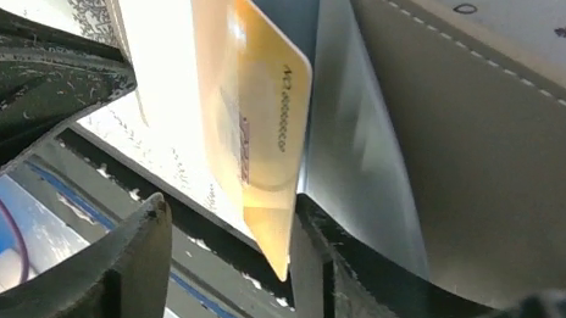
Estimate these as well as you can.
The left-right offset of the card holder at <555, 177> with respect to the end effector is 0.06 m to the right.
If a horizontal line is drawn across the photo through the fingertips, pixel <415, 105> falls above it.
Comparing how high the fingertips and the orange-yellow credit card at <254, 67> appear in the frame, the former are lower.
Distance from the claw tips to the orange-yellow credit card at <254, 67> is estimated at 0.04 m.
